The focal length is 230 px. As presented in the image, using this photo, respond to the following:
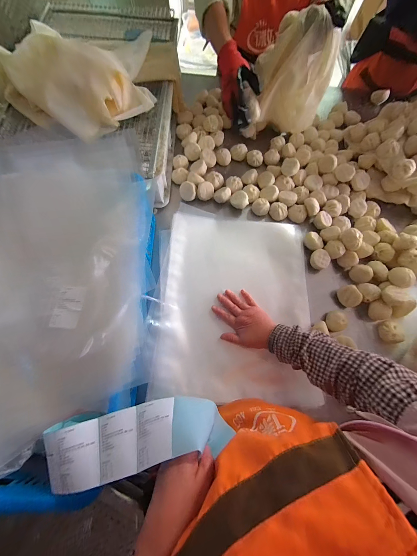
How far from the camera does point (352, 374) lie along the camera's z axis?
34.9cm

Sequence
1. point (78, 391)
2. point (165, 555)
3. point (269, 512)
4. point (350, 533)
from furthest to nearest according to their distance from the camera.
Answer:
point (78, 391)
point (165, 555)
point (269, 512)
point (350, 533)

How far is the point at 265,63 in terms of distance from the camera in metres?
0.551

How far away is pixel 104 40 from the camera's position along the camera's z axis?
0.652 m

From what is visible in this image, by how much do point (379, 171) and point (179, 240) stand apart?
604 mm

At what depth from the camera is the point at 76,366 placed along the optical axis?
1.336ft

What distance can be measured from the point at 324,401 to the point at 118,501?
0.560 metres

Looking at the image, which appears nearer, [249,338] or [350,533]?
[350,533]

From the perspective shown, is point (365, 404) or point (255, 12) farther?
point (255, 12)

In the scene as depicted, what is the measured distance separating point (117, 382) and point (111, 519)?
0.461m

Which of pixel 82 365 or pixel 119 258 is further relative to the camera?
pixel 119 258

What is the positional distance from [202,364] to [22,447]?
33.5cm

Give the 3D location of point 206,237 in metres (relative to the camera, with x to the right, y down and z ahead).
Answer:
(-0.006, -0.106, 0.598)

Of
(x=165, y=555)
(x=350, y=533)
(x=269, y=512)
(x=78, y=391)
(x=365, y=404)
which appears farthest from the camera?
(x=78, y=391)

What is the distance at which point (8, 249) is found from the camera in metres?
0.463

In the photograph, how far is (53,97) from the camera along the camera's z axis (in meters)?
0.529

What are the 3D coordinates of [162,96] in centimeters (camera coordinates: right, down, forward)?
(-12.3, -48.5, 60.5)

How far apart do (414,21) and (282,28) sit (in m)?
0.431

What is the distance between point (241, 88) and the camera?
54.0cm

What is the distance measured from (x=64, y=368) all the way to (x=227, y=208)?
0.547 metres

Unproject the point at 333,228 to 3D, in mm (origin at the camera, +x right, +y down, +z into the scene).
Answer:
(334, -132, 608)

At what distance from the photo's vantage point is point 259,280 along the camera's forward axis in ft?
1.869

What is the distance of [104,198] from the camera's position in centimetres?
48.7
